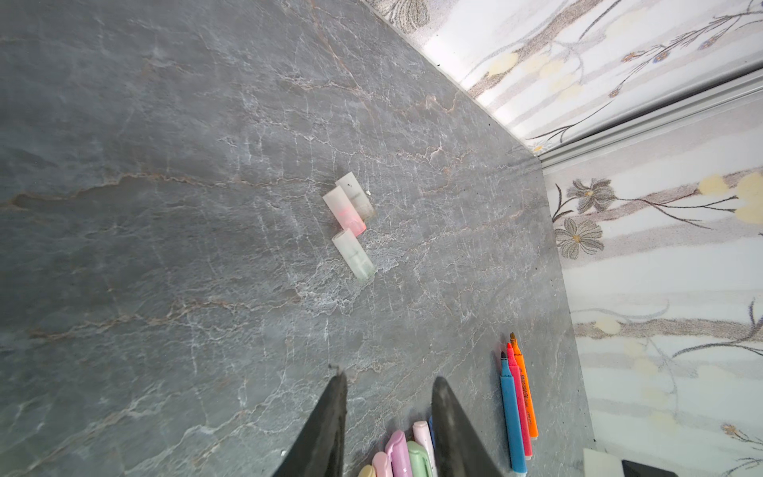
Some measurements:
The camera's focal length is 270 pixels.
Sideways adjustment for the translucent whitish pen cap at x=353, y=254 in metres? left by 0.023 m
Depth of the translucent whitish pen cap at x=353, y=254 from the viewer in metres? 0.187 m
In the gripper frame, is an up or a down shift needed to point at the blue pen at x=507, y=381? down
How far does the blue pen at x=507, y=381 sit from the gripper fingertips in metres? 0.276 m
